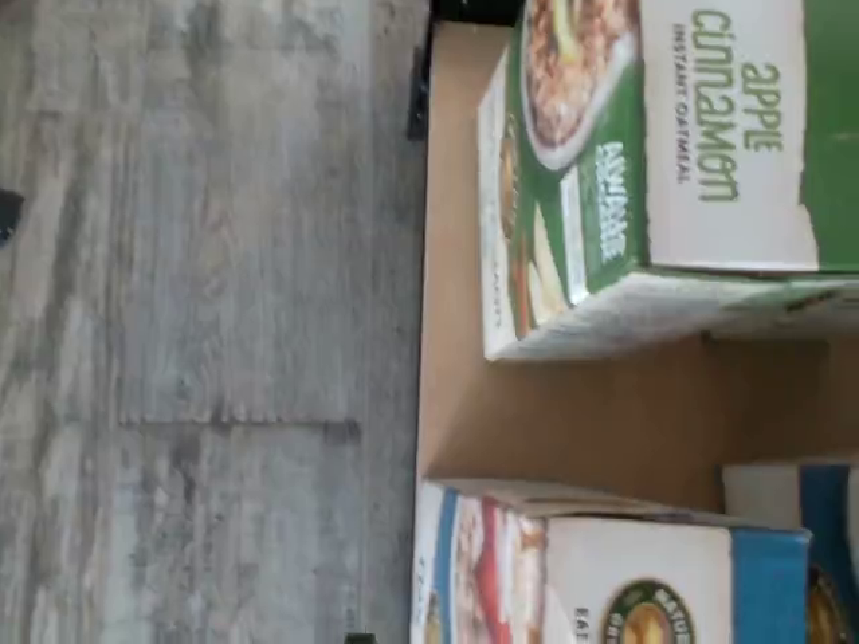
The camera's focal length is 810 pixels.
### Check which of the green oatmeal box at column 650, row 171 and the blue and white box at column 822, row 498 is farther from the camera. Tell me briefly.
Farther: the blue and white box

